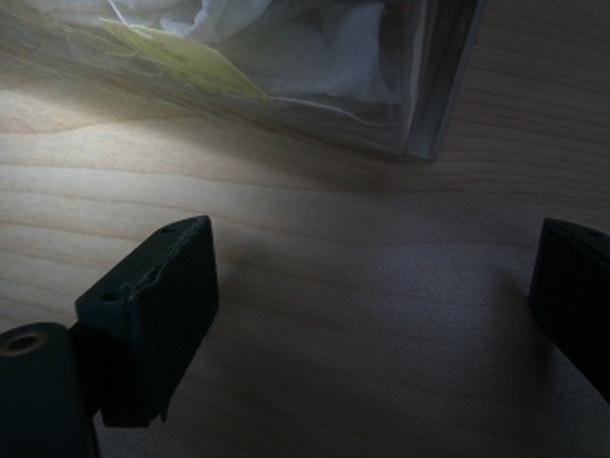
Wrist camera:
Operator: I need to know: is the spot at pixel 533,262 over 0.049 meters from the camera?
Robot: Yes
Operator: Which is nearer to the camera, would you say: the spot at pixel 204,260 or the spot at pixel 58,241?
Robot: Should be the spot at pixel 204,260.
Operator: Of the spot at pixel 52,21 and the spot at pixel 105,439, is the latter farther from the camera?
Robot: No
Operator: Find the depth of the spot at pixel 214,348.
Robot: Estimated at 0.100 meters.
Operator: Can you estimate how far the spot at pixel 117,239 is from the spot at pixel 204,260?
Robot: My estimate is 0.041 meters.
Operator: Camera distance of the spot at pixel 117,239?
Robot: About 0.115 meters from the camera.
